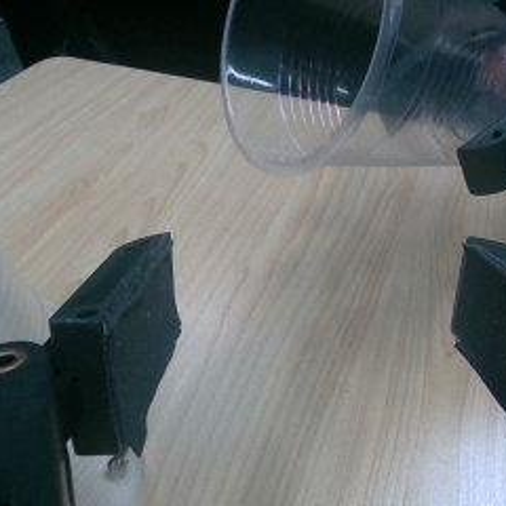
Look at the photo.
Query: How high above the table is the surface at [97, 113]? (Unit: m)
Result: 0.000 m
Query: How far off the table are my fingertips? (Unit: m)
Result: 0.131 m
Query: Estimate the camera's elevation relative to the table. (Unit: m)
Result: 0.218 m
